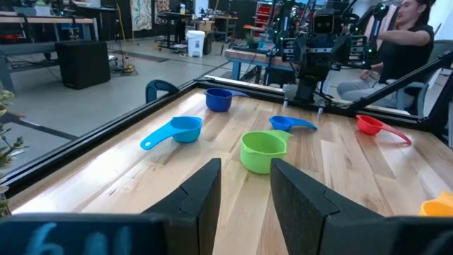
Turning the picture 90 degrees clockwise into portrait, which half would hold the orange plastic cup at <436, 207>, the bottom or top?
bottom
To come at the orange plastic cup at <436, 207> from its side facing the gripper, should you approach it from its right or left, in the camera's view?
left
